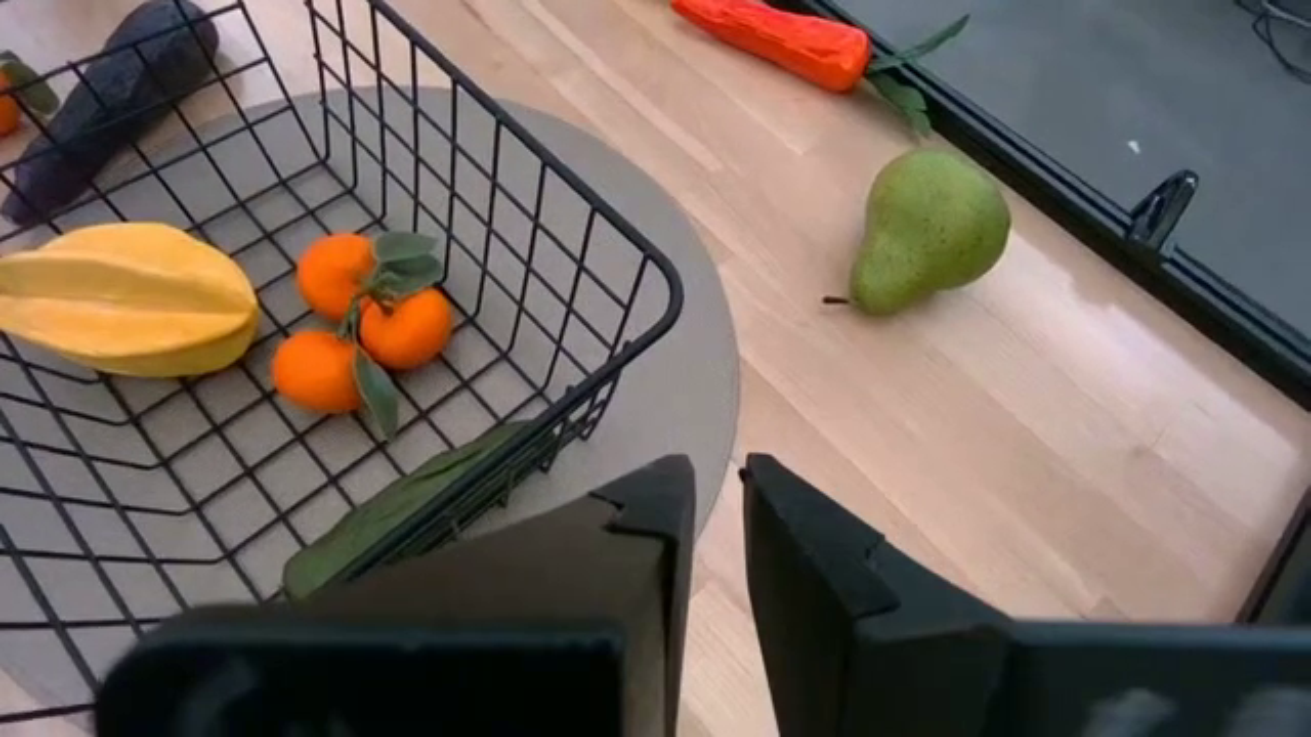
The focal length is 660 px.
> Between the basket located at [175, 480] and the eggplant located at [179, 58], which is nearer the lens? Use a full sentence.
Between the eggplant located at [179, 58] and the basket located at [175, 480], the one closer to the camera is the basket.
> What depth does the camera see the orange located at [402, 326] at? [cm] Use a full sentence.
In this image, the depth of the orange located at [402, 326] is roughly 32.3 centimeters.
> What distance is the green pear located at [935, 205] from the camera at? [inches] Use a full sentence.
Looking through the camera, the green pear located at [935, 205] is about 14.3 inches away.
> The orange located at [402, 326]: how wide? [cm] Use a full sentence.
Side to side, the width of the orange located at [402, 326] is about 4.3 centimeters.
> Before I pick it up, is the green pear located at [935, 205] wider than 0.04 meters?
yep
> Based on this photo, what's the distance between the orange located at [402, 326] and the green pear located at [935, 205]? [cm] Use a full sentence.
The distance from the orange located at [402, 326] to the green pear located at [935, 205] is 29.1 centimeters.
